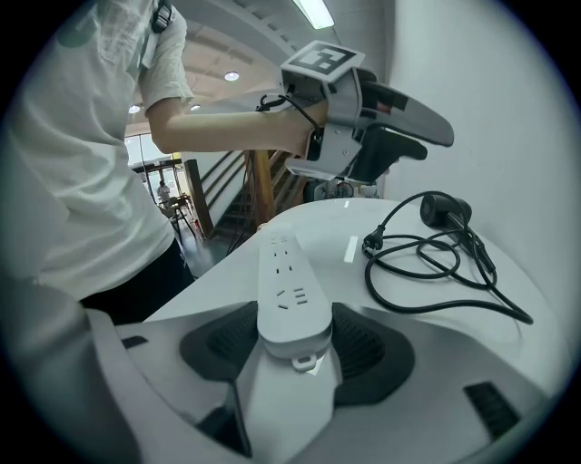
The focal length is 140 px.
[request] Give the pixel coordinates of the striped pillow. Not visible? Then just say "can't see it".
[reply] can't see it
[request] Which is farther from the spot the photo was taken from, the spot at [351, 314] or the white power strip? Use a full sentence. Not visible? Then just say "can't see it".
[reply] Between the spot at [351, 314] and the white power strip, the one lying at greater depth is the white power strip.
